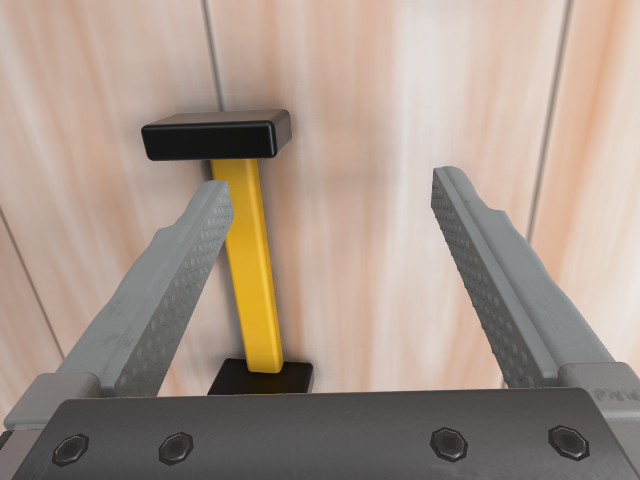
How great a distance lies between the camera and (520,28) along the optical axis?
0.157m

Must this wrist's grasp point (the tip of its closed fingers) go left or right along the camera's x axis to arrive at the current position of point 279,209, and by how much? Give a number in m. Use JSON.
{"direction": "left", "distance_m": 0.024}

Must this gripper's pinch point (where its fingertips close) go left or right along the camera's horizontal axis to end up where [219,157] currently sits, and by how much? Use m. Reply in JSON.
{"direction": "left", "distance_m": 0.044}

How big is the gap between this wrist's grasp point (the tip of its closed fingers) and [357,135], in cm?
3.5

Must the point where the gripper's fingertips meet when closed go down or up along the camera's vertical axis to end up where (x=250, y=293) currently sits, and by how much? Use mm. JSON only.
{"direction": "down", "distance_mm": 47}

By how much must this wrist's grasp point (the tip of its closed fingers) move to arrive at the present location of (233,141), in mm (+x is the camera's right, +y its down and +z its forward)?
(-38, -19, -7)

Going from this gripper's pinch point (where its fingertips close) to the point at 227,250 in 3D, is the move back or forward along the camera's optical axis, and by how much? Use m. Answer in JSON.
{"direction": "forward", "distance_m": 0.040}

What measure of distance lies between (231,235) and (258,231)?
14 millimetres

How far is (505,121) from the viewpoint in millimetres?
172

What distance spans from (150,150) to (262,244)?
0.067 meters

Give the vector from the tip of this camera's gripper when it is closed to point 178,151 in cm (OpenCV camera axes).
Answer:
(-6.1, -1.6, -0.1)

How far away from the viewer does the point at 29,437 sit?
0.070 metres

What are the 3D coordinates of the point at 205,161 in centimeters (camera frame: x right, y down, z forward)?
(-5.6, -3.8, 20.0)

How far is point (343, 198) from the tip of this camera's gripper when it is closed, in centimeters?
3.2

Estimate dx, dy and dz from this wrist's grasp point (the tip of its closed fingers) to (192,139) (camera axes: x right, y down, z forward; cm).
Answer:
(-5.4, -2.0, -0.4)

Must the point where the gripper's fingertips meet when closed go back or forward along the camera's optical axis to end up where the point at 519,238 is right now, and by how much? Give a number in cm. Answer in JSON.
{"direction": "back", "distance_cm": 5.5}

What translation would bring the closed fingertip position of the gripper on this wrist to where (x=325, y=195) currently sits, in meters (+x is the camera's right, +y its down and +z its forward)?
(-0.001, -0.002, 0.032)

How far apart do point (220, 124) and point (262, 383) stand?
145 millimetres

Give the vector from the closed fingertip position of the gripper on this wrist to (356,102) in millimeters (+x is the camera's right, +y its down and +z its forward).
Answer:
(12, -40, 11)

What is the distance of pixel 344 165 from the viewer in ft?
0.626
